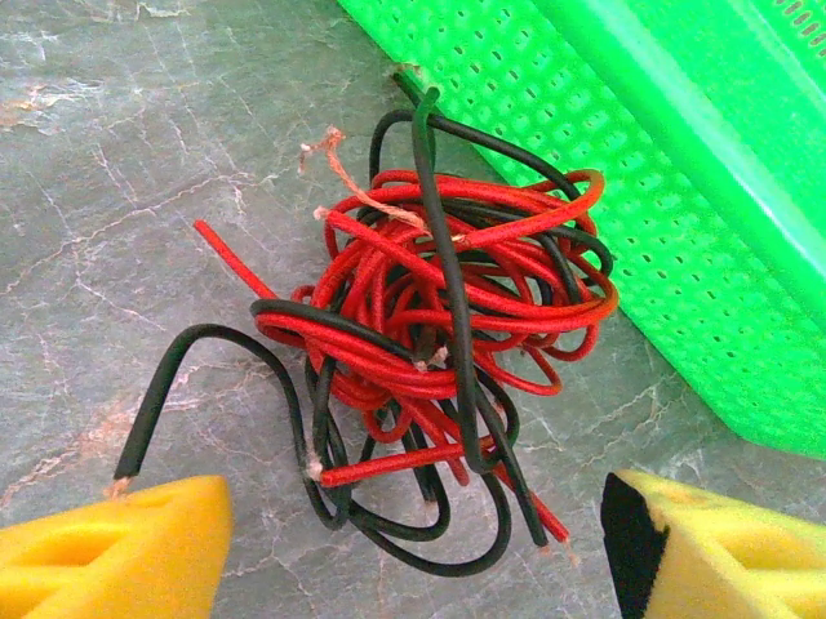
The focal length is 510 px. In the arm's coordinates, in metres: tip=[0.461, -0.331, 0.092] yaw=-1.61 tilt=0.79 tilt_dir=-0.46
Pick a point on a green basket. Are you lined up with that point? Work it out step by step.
Green basket: pixel (692, 99)
Where the gripper would land if lowered straight down: (358, 484)
Offset right in the image ≈ 0.049 m
Offset up in the image ≈ 0.076 m
Image right, in the arm's axes = (cos(yaw), sin(yaw)) = (cos(-1.61), sin(-1.61)) = (-0.039, -0.999)
Image up, in the arm's axes = (-sin(yaw), cos(yaw)) = (0.999, -0.039)
Move = offset right · image right + offset up · image up = 0.049 · (-0.039, -0.999) + 0.076 · (0.999, -0.039) = (0.074, -0.052) m
New position = tip + move = (0.461, -0.331) + (0.074, -0.052) = (0.535, -0.383) m
Length of the move = √(0.074² + (-0.052)²) = 0.090 m
Lined up (within 0.02 m)? 0.090 ≥ 0.02, so no
